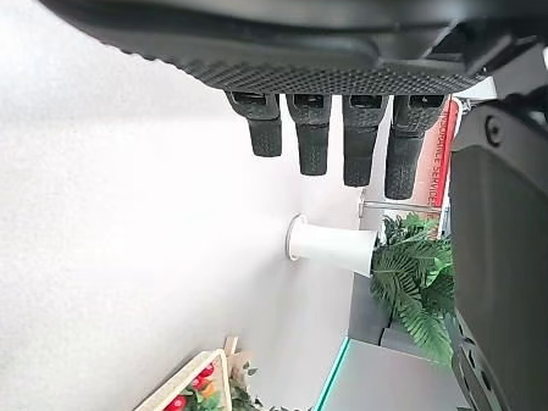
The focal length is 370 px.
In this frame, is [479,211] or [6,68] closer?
[479,211]

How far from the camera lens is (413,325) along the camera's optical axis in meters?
1.406

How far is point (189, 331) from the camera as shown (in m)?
1.321

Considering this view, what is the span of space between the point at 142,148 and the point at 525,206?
1069 mm

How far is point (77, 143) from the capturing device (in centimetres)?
87.6

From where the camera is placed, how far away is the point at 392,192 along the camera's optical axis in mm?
170

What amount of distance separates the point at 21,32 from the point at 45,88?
10.1 cm

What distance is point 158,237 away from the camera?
3.734 feet

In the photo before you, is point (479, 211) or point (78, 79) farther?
point (78, 79)

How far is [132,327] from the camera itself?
1076 millimetres

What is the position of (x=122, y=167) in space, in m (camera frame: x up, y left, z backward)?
(0.096, 0.369, -0.993)

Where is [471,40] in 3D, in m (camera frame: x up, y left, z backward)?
(0.028, -0.034, -0.059)

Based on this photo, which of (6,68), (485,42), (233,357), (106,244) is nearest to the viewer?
(485,42)

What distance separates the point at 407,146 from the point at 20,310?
2.864ft

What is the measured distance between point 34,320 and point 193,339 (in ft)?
1.972

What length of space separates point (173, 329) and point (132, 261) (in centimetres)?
31.2

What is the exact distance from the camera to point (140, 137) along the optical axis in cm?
103.7

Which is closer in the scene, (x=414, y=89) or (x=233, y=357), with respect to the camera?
(x=414, y=89)

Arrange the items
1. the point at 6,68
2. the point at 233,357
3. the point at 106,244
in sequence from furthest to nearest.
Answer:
the point at 233,357 > the point at 106,244 > the point at 6,68

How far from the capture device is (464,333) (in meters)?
0.103

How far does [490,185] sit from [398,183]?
93 mm

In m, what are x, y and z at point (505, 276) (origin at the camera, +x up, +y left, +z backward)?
(-0.015, -0.048, -0.071)

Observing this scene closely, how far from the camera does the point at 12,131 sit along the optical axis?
755mm
